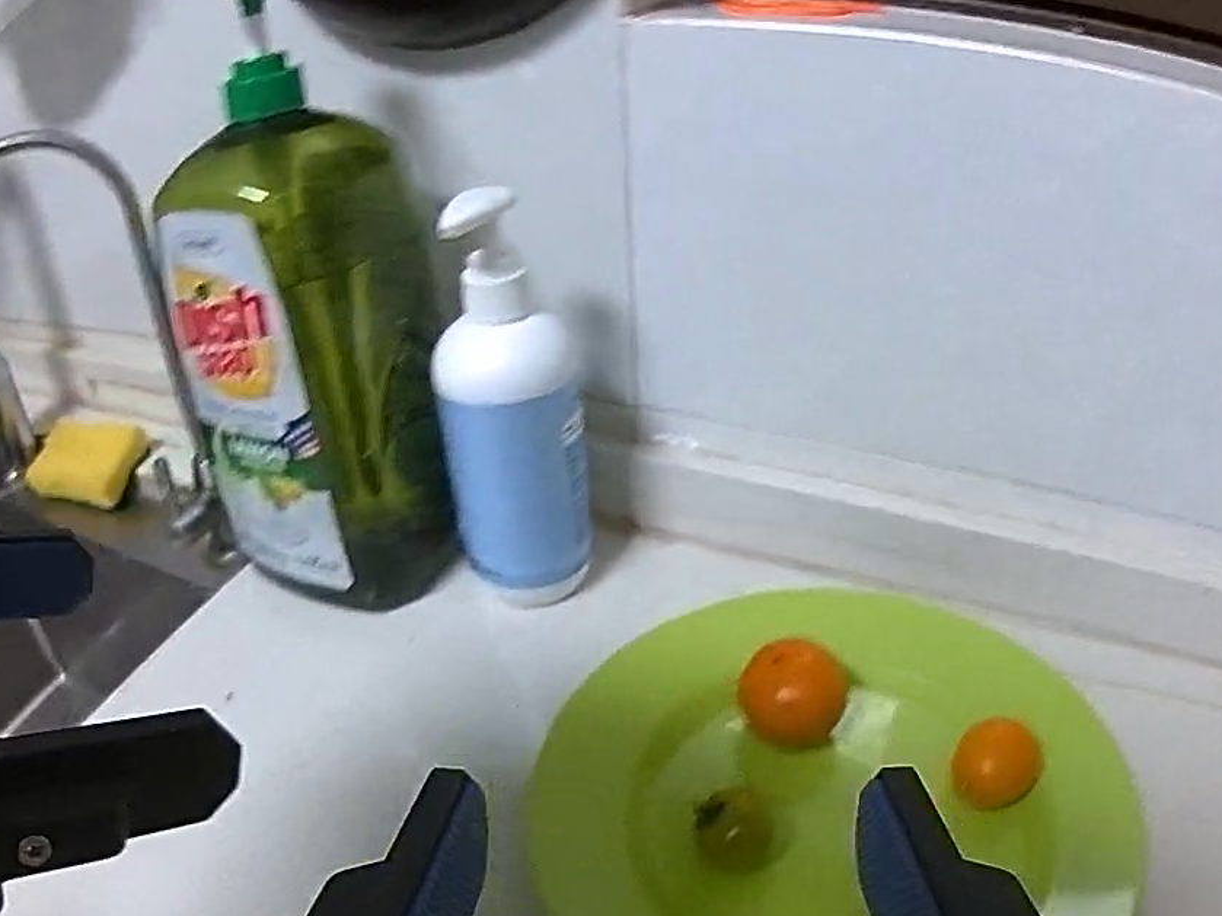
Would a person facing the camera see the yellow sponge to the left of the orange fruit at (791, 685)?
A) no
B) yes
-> A
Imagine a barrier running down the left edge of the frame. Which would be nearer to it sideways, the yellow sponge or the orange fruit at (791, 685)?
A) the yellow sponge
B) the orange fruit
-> A
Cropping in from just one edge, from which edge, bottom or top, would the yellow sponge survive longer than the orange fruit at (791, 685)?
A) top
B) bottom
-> B
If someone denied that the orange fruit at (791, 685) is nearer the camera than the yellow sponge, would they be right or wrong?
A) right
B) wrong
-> B
